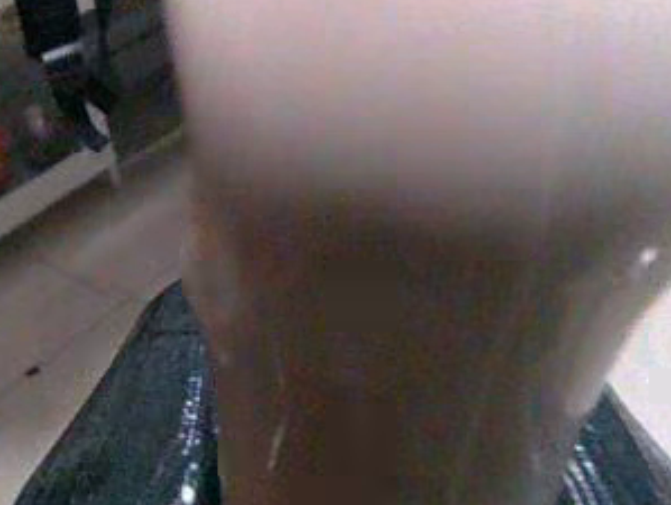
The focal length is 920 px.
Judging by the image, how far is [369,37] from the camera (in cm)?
5.3

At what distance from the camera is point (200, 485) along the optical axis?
0.059m

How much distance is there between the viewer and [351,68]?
54 millimetres

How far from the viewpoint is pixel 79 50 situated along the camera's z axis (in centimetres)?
62.2

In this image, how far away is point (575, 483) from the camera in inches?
2.57

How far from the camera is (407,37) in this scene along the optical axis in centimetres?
5.3

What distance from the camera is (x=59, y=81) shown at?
63.2 centimetres

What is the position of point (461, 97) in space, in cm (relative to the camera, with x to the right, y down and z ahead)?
(0.7, -0.9, 5.4)

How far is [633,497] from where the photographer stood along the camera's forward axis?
2.65 inches

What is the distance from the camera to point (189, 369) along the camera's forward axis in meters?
0.067
